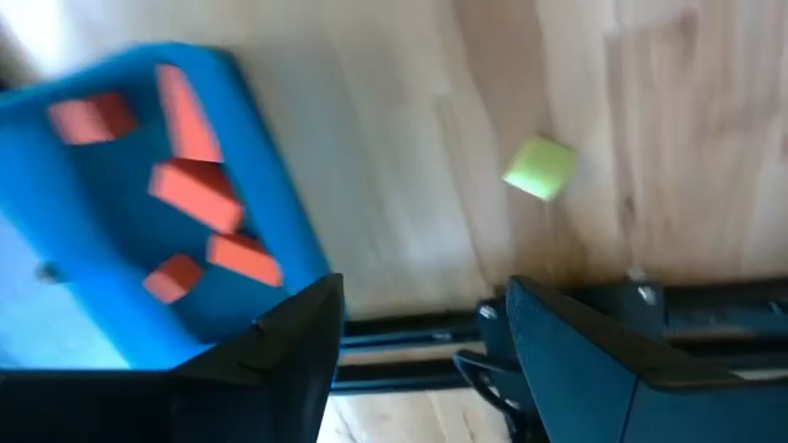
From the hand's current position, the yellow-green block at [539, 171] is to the right.
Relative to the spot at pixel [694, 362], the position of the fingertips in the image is higher.
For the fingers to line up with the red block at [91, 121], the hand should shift 22 centimetres to the left.
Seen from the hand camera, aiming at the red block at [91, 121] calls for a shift up.
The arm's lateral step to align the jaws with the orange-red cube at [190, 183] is 16 centimetres to the left.
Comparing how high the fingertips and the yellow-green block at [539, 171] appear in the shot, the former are lower.
